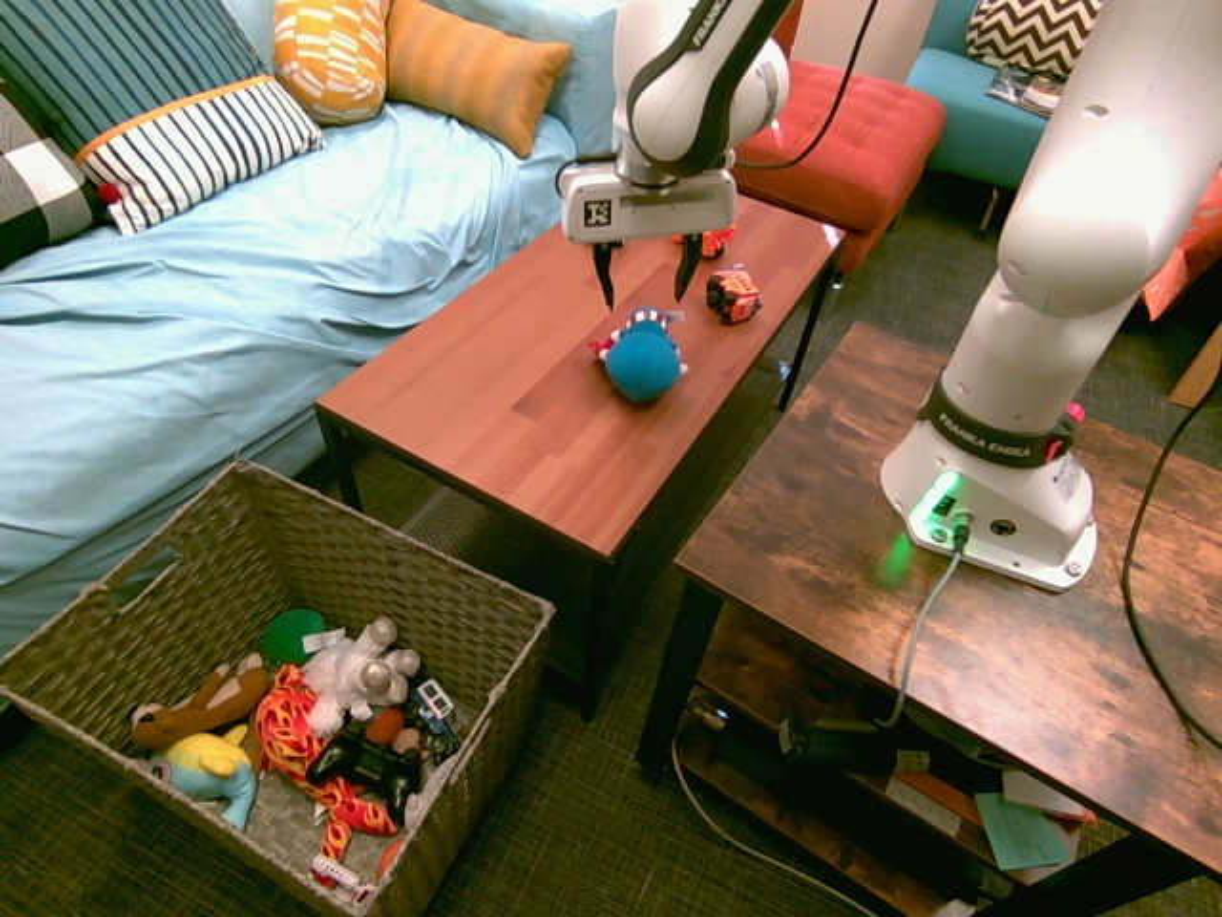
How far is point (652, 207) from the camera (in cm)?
83.5
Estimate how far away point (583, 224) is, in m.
0.83
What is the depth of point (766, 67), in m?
0.67
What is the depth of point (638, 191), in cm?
81.3
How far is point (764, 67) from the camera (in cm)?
67.1
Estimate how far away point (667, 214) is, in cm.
84.5
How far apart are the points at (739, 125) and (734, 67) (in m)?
0.07
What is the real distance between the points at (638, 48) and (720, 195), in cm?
19.0
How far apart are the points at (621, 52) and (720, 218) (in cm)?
21.6
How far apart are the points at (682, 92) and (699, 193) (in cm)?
22.6
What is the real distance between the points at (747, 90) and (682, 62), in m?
0.08
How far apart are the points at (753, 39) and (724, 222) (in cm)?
29.6
